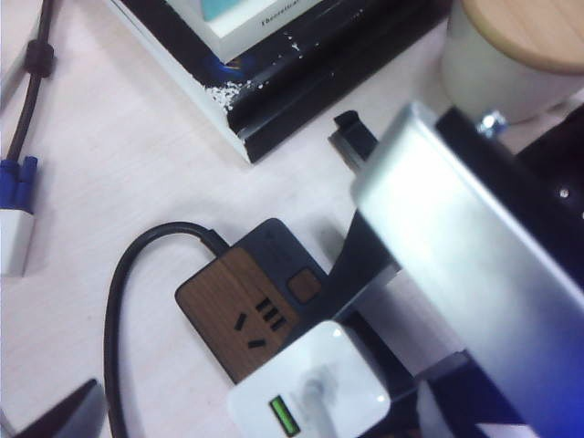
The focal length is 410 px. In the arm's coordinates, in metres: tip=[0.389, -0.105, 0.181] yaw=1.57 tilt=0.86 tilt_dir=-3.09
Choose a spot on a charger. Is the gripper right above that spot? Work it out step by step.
Charger: at (311, 388)
Spot straight below the gripper: (280, 382)
Error right in the picture: about 0.011 m
Error up in the picture: about -0.001 m
Picture right, in the arm's axes = (cos(yaw), sin(yaw)) = (cos(1.57), sin(1.57)) = (0.001, 1.000)
Picture up, in the arm's axes = (-sin(yaw), cos(yaw)) = (-1.000, 0.001)
Move = error right * picture right + error up * picture up = 0.011 * (0.001, 1.000) + (-0.001) * (-1.000, 0.001) = (0.001, 0.011) m
Goal = tip + move = (0.389, -0.105) + (0.001, 0.011) = (0.390, -0.094) m
Length of the move = sqrt(0.001^2 + 0.011^2) = 0.011 m
Lined up (within 0.02 m)? 0.011 < 0.02, so yes
